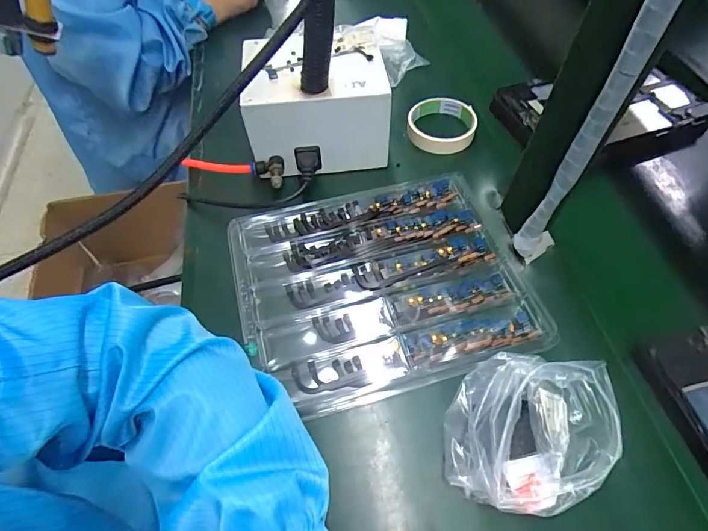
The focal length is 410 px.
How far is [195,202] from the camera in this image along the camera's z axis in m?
0.48

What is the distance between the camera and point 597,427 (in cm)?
30.2

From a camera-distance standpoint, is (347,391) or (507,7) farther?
(507,7)

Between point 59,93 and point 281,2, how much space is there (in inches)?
16.20

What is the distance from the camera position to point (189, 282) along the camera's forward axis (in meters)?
0.46

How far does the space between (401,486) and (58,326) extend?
26.8 centimetres

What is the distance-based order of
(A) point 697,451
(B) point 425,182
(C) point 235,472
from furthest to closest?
(B) point 425,182 → (A) point 697,451 → (C) point 235,472

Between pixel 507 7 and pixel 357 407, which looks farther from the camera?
pixel 507 7

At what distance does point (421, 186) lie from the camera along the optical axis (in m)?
0.47

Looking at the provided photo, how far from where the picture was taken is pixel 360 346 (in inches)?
14.71

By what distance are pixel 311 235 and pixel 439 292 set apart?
0.14 metres

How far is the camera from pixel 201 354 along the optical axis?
31.5 centimetres

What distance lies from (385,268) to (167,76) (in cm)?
51.8

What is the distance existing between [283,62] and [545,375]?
1.350 feet

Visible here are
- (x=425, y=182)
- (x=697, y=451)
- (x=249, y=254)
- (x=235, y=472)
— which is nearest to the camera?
(x=235, y=472)

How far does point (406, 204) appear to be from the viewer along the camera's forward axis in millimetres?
463

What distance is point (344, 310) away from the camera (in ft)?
1.29

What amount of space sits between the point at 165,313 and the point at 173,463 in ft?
0.37

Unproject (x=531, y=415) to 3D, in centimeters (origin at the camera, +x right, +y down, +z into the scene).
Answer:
(13.8, 11.7, 31.9)

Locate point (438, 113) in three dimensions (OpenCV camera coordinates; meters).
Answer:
(0.115, -0.207, 0.558)

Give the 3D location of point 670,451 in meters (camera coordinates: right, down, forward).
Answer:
(0.246, 0.144, 0.318)

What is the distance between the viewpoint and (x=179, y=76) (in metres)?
0.67

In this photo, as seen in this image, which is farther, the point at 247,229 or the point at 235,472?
the point at 247,229
